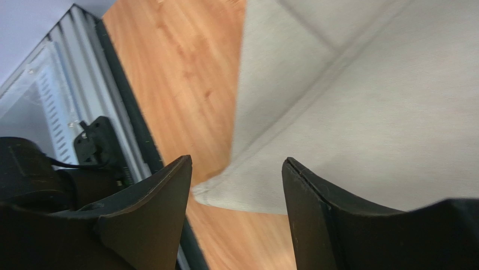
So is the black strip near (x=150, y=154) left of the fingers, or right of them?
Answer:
Left
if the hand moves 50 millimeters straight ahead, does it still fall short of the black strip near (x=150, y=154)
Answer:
Yes
